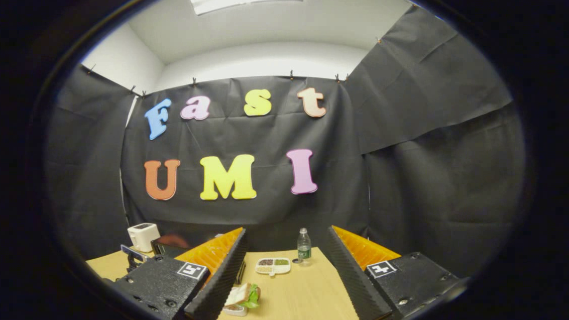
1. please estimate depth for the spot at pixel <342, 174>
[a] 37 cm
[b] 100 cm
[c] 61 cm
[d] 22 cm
b
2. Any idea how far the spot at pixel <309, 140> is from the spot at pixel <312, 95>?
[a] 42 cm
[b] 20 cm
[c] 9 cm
a
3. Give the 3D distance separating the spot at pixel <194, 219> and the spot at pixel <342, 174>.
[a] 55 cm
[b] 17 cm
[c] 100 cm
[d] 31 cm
c
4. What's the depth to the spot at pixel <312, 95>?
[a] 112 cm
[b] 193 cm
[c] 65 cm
a
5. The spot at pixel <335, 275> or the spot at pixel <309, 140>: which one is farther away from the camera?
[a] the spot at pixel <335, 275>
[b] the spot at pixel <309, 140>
b
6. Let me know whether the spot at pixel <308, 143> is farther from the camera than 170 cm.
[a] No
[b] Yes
a
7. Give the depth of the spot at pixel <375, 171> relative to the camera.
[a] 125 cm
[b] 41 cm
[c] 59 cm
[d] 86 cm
d
